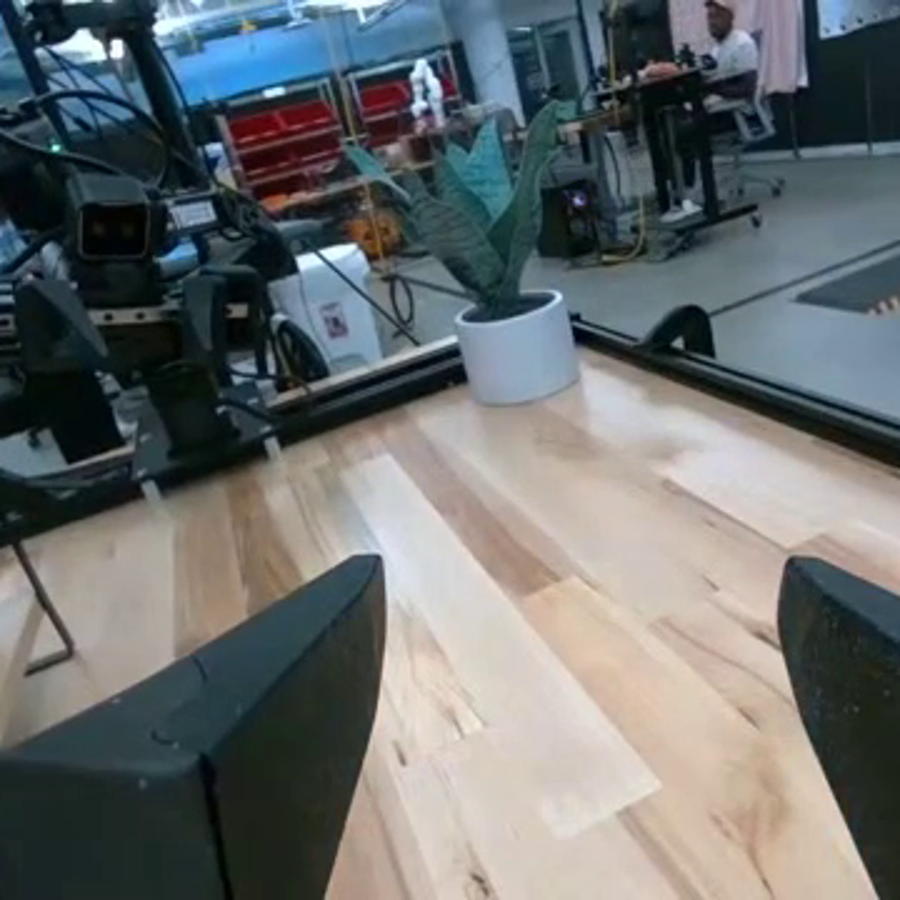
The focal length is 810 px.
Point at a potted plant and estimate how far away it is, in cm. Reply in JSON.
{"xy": [471, 216], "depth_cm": 65.7}
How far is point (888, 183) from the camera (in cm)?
560.3
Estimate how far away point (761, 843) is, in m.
0.262
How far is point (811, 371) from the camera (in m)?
3.030
